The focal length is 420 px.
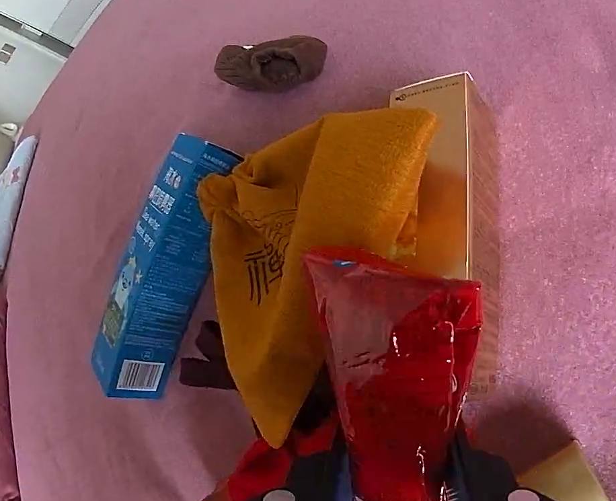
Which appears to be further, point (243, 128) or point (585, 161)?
point (243, 128)

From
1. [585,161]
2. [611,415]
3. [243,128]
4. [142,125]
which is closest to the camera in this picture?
[611,415]

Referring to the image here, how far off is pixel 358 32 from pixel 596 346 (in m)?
0.232

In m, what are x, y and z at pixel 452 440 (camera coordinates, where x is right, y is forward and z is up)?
(0.034, 0.087, -0.045)

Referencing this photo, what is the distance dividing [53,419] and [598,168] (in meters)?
0.605

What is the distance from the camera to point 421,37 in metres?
0.213

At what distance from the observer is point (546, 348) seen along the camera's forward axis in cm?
12.9

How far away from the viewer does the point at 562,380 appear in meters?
0.122

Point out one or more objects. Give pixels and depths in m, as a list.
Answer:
- amber bottle (558,475): 0.094 m
- gold box (477,172): 0.141 m
- brown sock (269,61): 0.256 m
- red plastic packet (397,354): 0.085 m

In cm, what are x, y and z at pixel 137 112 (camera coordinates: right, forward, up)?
(-21.3, 46.0, 17.2)

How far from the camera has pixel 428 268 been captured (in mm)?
133

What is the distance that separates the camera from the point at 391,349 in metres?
0.086

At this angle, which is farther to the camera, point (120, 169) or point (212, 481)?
point (120, 169)

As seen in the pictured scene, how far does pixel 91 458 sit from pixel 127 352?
207 millimetres

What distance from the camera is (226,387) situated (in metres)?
0.201

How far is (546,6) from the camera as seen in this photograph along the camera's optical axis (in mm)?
168

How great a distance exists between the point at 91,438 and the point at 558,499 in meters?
0.408

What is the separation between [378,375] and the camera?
0.086 meters
